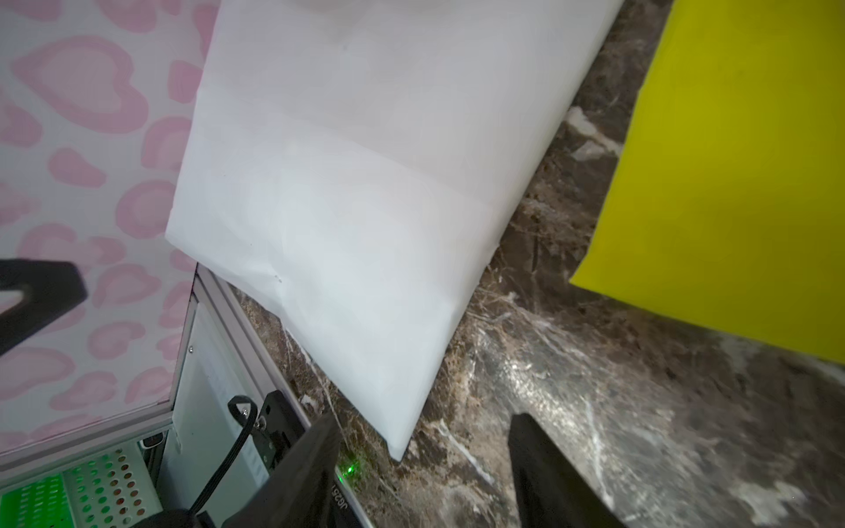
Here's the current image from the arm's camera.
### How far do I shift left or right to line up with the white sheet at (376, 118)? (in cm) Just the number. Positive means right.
-2.6

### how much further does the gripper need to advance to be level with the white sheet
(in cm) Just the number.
12.3

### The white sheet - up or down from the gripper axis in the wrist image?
up

